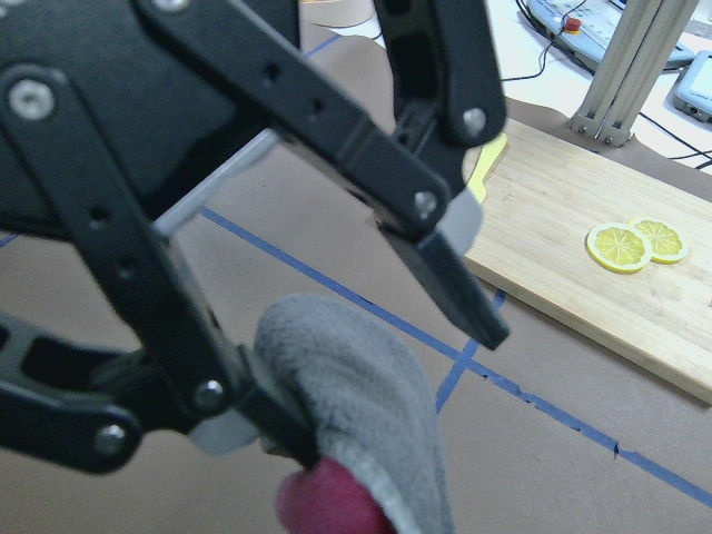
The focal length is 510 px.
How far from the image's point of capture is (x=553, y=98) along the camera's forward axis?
884mm

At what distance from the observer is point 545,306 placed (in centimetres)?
44.4

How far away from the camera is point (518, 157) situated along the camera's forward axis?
57.0 centimetres

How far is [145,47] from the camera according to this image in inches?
3.48

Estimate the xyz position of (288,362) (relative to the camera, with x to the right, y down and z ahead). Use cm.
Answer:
(-1.9, 2.7, 14.5)

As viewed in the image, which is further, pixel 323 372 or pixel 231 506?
pixel 231 506

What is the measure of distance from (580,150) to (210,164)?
573 millimetres

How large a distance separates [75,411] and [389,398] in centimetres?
8.4

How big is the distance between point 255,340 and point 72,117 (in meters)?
0.087

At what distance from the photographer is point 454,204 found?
0.132 metres

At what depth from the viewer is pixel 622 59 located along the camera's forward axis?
0.554m

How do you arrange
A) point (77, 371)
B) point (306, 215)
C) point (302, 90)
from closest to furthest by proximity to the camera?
point (302, 90)
point (77, 371)
point (306, 215)

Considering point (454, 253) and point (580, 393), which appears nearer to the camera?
point (454, 253)

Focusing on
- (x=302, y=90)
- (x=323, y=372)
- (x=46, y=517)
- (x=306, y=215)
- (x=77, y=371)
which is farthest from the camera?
(x=306, y=215)

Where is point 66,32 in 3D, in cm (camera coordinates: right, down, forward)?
(-4.7, -3.8, 8.3)

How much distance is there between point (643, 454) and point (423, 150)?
0.356m

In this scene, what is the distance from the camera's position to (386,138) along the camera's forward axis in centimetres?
10.5

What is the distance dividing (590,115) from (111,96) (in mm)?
629

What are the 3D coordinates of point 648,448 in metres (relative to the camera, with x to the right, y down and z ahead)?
(0.212, 0.134, 0.375)

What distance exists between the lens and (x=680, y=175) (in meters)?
0.590

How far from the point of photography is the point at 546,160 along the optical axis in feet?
1.865

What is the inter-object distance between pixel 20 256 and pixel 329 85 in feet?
1.518

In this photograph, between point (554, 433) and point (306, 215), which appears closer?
point (554, 433)
